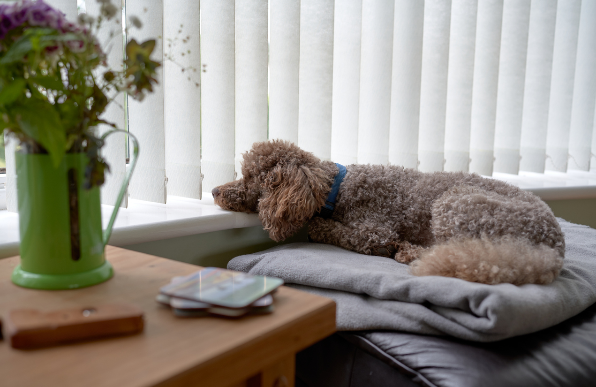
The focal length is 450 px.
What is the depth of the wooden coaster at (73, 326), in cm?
46.4
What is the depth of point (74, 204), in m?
0.590
